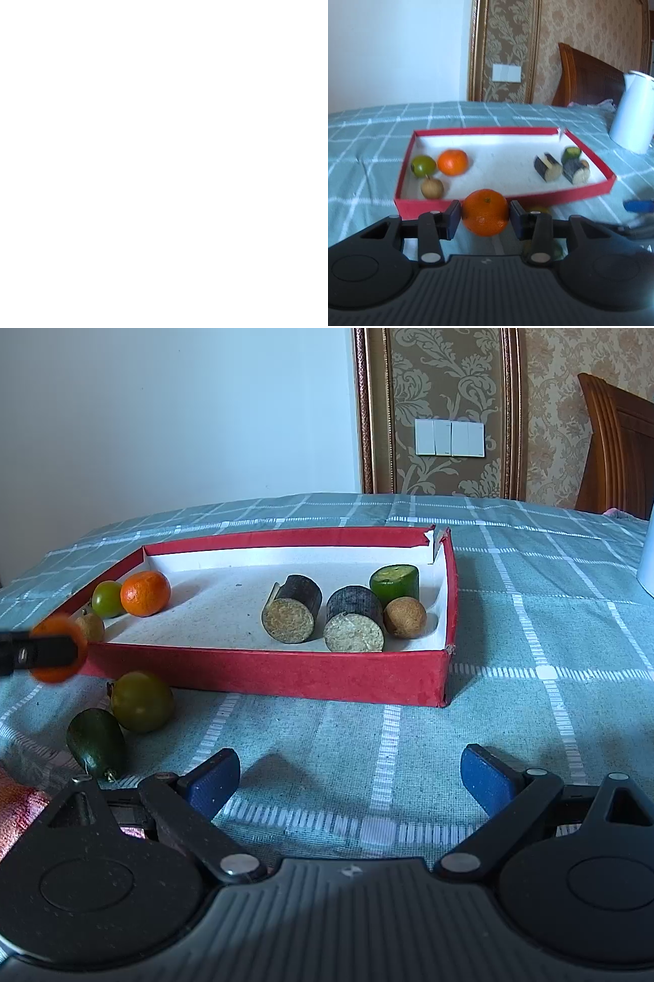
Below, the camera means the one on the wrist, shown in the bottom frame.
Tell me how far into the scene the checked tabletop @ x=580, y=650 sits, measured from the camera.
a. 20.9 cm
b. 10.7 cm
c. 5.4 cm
a
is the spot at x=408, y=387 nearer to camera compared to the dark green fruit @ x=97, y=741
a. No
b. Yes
a
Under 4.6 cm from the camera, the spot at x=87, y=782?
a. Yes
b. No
b
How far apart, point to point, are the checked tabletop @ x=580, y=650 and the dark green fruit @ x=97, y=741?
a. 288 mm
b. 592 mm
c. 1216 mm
a
